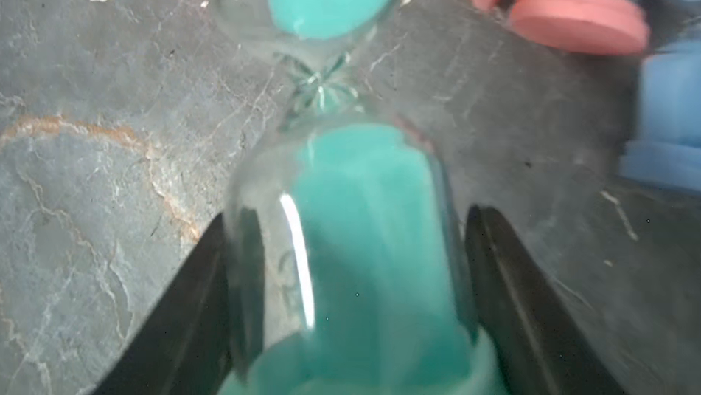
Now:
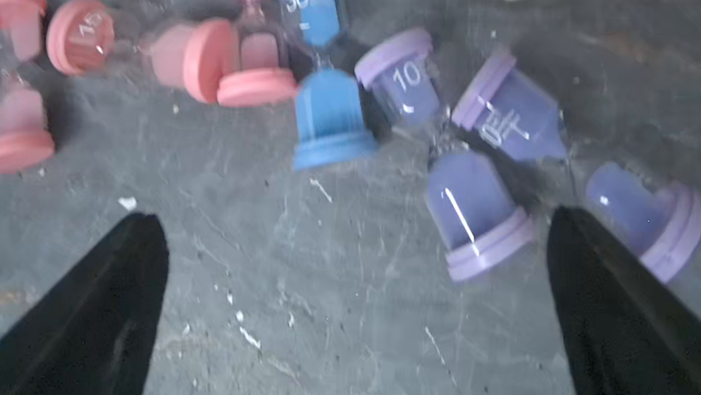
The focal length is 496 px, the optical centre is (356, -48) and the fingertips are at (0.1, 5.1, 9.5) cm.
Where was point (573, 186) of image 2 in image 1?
out of view
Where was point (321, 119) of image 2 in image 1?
[695, 121]
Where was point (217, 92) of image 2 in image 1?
[513, 2]
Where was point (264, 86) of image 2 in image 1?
[594, 19]
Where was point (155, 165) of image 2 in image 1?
[362, 62]
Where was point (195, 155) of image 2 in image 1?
[423, 74]
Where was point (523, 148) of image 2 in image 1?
out of view
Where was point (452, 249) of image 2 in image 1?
out of view
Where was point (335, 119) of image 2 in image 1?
out of view
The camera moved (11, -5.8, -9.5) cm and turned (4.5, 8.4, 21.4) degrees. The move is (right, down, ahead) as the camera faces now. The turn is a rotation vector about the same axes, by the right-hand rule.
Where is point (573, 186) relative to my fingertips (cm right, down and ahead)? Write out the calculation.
In image 1: out of view, so can't triangulate
Depth ≈ 24.6 cm
Right of the camera ≈ 10.8 cm
Down from the camera ≈ 10.8 cm
From the fingertips = (right, down, depth) - fingertips = (10.8, 10.8, 24.6) - (0.1, 5.1, 9.5) = (10.7, 5.7, 15.1) cm
Between the fingers? no
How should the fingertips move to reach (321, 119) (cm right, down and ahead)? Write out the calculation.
In image 1: (695, 121)
Lens distortion: small
Corrected for the turn = (695, 121) rotated by (-4.5, -8.4, -21.4) degrees = (645, 33)
Parallax in x = 645 - 321 = 324 px
Pixels from centre = 645 - 356 = 289 px
Depth = (focal length · move right - pixels from centre · move ahead) / parallax = (496 · 11 - 289 · (-9.5)) / 324 = (5456 - (-2745.5)) / 324 = 8201.5 / 324 = 25.3 cm
Right of the camera ≈ -1.8 cm
Down from the camera ≈ 8.0 cm
From the fingertips = (right, down, depth) - fingertips = (-1.8, 8.0, 25.3) - (0.1, 5.1, 9.5) = (-1.9, 2.9, 15.8) cm
Between the fingers? no
